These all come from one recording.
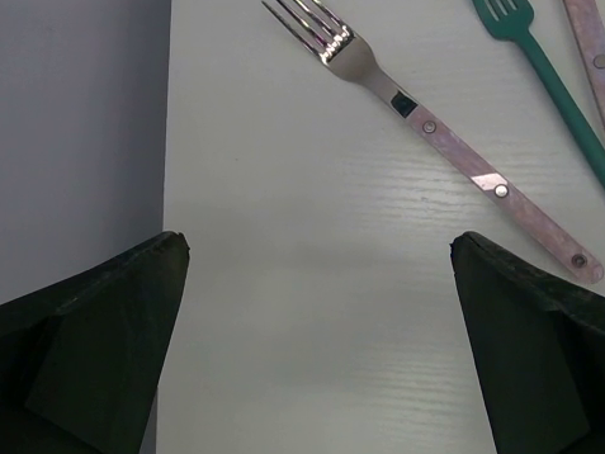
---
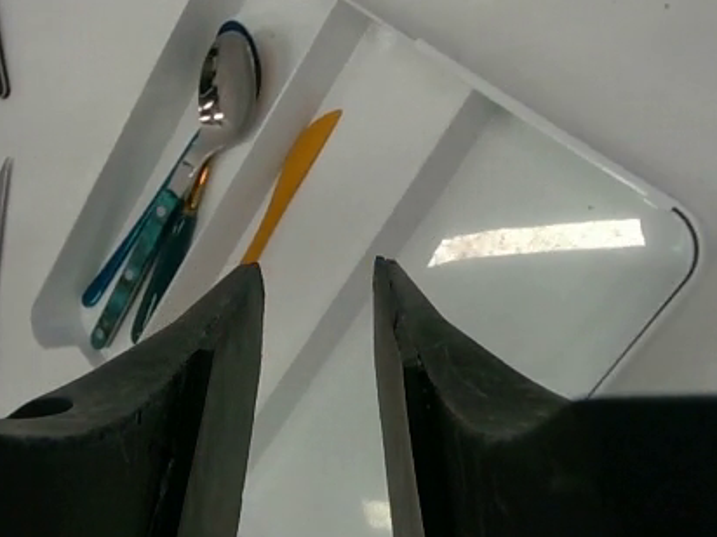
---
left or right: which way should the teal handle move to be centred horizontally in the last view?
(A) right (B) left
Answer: A
